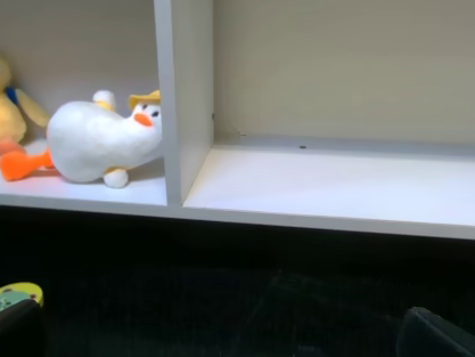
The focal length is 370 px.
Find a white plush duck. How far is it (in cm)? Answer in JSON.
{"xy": [101, 144], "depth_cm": 33.5}
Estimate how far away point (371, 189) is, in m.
0.355
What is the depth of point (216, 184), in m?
0.365
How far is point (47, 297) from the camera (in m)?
0.353
